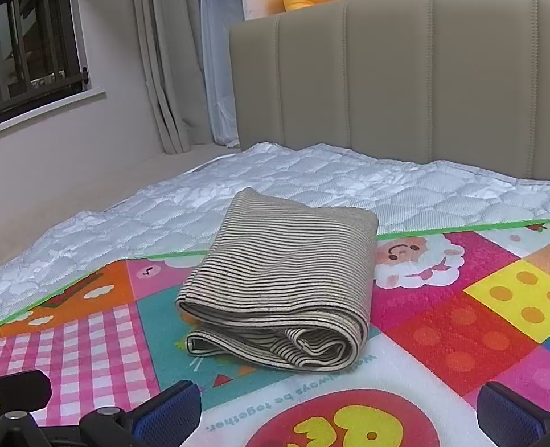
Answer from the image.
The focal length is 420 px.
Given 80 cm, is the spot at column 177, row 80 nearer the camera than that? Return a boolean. False
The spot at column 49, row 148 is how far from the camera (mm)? 1438 mm.
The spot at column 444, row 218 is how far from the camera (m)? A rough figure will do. 0.51 m.
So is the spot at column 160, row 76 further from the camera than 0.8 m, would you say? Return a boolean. True
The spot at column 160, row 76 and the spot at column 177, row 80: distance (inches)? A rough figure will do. 3 in.
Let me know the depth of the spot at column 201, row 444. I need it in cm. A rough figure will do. 26 cm.
